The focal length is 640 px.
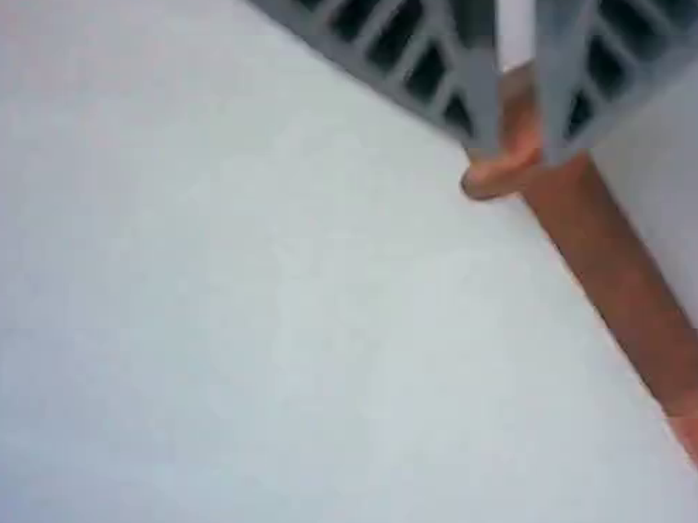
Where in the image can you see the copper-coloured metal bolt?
[619, 299]

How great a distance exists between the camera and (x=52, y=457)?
154 mm

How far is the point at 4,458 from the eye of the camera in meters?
0.151

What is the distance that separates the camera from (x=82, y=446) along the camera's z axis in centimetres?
15.6

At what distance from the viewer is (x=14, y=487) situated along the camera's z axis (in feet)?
0.491

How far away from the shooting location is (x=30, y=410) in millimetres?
156
